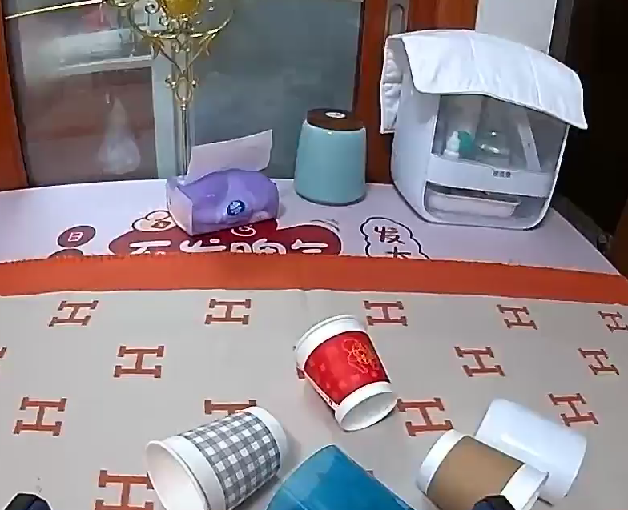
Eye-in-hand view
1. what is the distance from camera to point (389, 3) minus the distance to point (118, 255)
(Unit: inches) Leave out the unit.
5.9
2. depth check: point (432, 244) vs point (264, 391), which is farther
point (432, 244)
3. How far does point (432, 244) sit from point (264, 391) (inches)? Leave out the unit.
14.7
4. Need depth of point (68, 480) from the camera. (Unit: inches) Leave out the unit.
12.4
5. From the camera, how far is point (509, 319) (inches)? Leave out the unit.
22.0
